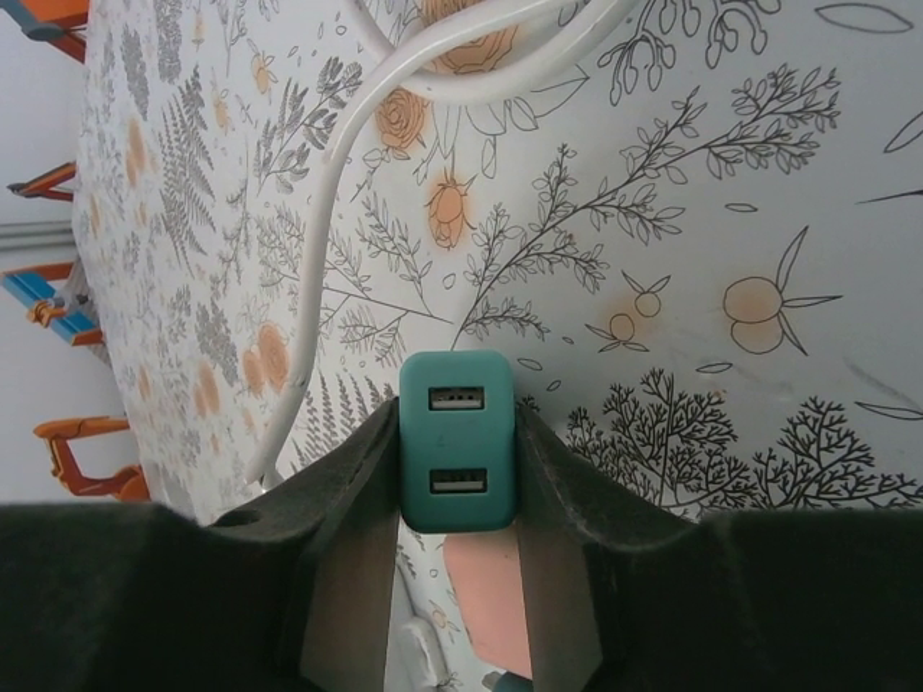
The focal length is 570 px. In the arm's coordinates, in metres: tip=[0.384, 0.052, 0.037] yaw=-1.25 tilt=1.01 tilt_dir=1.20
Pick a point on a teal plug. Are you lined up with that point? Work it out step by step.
Teal plug: pixel (457, 438)
Where the gripper would land if lowered vertically: (521, 395)
Error right in the picture ≈ 0.020 m (measured in the arm's xy plane; from this camera angle, the point appears left of the landing spot)
Error up in the picture ≈ 0.006 m (measured in the arm's xy plane; from this camera angle, the point appears below the landing spot)
Picture right, in the arm's axes = (cos(yaw), sin(yaw)) = (cos(-1.25), sin(-1.25)) = (0.315, -0.949)
Picture up, in the arm's axes = (-sin(yaw), cos(yaw)) = (0.949, 0.315)
Move = error right × picture right + error up × picture up = 0.020 × (0.315, -0.949) + 0.006 × (0.949, 0.315) = (0.012, -0.017) m
New position = tip + move = (0.384, 0.052) + (0.012, -0.017) = (0.396, 0.035) m
Length of the move = √(0.012² + (-0.017)²) = 0.021 m
Lined up (within 0.02 m)? 0.021 ≥ 0.02, so no
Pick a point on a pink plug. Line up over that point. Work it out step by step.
Pink plug: pixel (476, 591)
Where the gripper would land if lowered vertically: (521, 395)
Error right in the picture ≈ 0.012 m (measured in the arm's xy plane; from this camera angle, the point appears left of the landing spot)
Error up in the picture ≈ -0.047 m
Picture right, in the arm's axes = (cos(yaw), sin(yaw)) = (cos(-1.25), sin(-1.25)) = (0.315, -0.949)
Picture up, in the arm's axes = (-sin(yaw), cos(yaw)) = (0.949, 0.315)
Move = error right × picture right + error up × picture up = 0.012 × (0.315, -0.949) + (-0.047) × (0.949, 0.315) = (-0.041, -0.026) m
New position = tip + move = (0.384, 0.052) + (-0.041, -0.026) = (0.343, 0.026) m
Length of the move = √((-0.041)² + (-0.026)²) = 0.049 m
Lined up before moving (within 0.02 m)? 0.049 ≥ 0.02, so no
